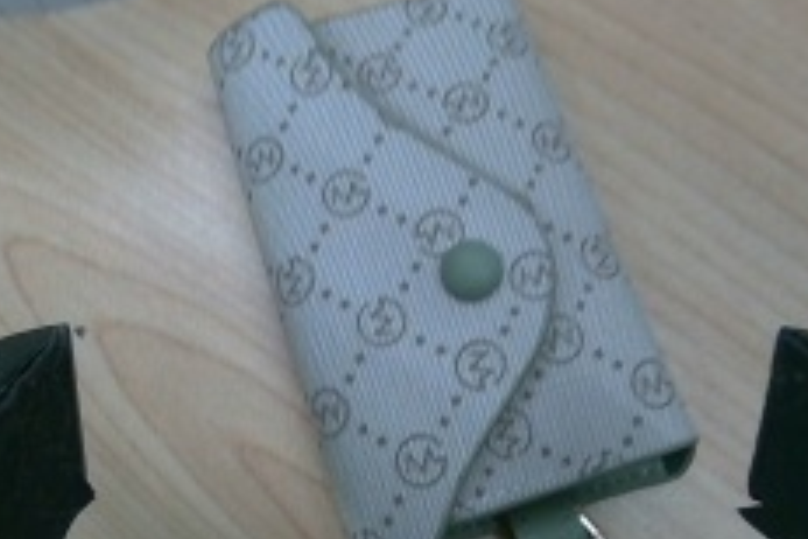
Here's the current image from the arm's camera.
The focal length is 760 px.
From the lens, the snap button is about 12.9 cm away.
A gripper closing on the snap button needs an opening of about 1.0 cm.
